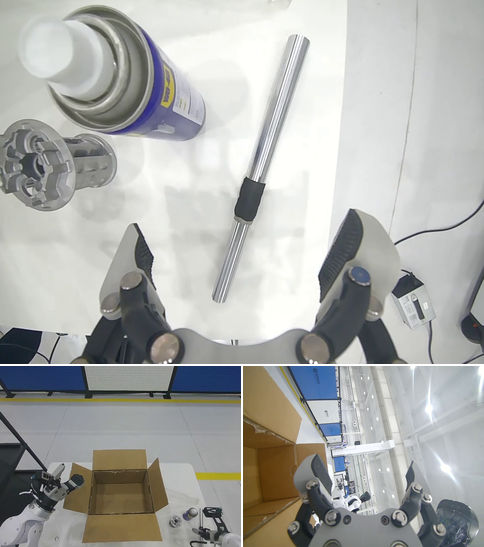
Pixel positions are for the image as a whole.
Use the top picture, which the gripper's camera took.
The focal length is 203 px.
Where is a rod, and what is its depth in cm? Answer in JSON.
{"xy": [277, 115], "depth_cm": 15.4}
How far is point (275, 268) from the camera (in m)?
0.202
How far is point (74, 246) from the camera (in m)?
0.201
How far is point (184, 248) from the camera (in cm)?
19.8
